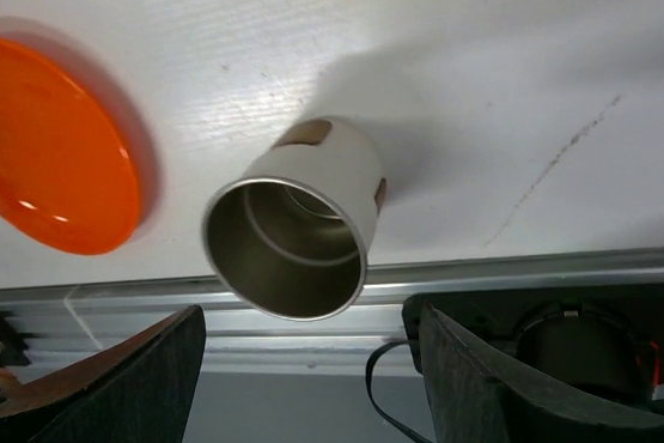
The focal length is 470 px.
If the orange-red plate at 31,140 were picked up and set down at the cup at 288,230, it would have traveled across the image to the right.
the on-screen vertical direction for getting the cup at 288,230 to the orange-red plate at 31,140 is up
